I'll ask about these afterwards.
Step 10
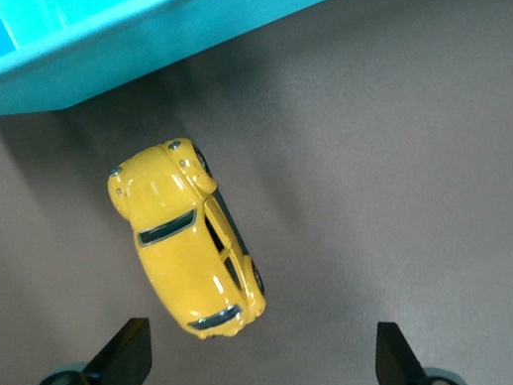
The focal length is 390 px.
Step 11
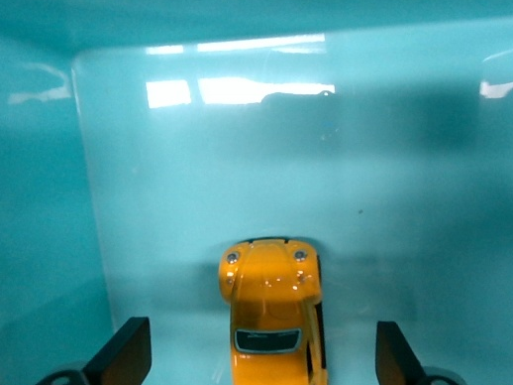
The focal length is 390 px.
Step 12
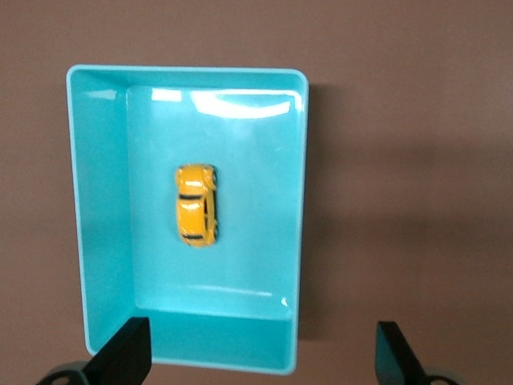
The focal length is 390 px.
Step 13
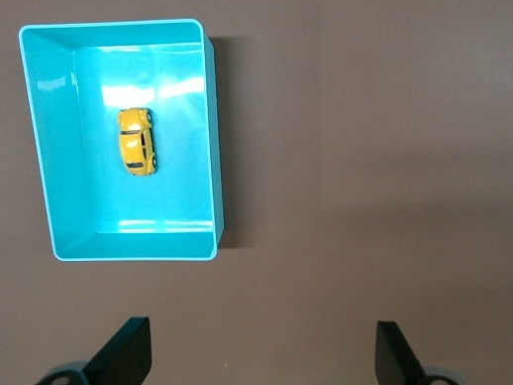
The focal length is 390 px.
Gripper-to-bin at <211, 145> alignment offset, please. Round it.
10 centimetres left; 10 centimetres up.
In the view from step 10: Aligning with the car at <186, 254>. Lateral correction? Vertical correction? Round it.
4 centimetres left; 4 centimetres up.
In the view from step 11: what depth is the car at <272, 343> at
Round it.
16 centimetres.
